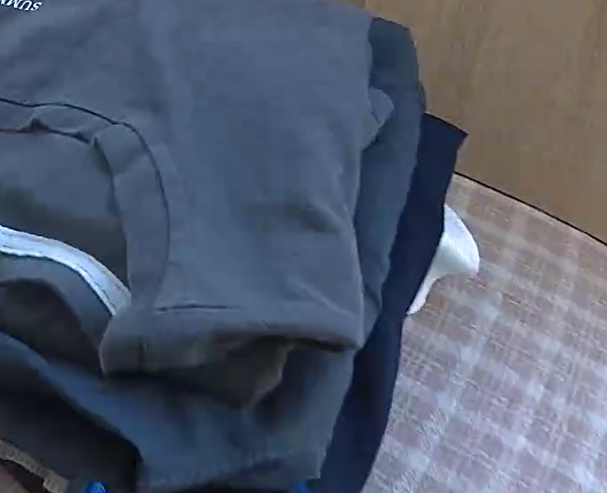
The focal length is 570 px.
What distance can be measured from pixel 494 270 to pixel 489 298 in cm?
2.8

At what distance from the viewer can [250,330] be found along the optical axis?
0.486 ft

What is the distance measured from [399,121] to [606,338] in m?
0.218

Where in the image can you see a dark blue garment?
(390, 285)

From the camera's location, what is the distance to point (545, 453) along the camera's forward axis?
0.281 metres

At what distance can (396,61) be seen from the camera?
0.274 meters

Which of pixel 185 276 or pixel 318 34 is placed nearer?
pixel 185 276

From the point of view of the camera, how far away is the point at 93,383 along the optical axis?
0.158 m

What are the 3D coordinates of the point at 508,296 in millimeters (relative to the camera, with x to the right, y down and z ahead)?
(137, 28, 359)

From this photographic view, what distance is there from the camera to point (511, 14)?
0.357 meters

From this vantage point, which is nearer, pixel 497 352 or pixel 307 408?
pixel 307 408

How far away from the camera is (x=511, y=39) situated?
1.201ft

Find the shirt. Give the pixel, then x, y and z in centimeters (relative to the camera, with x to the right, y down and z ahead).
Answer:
[197, 101], at (-3.7, -5.5, 20.4)

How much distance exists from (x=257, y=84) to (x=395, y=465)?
0.638 ft

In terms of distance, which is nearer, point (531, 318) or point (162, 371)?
point (162, 371)

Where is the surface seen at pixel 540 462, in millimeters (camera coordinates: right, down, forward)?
(136, 111, 277)

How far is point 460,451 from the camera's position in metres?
0.280

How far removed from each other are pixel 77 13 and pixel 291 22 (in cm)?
10.5

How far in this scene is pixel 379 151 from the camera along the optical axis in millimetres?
234
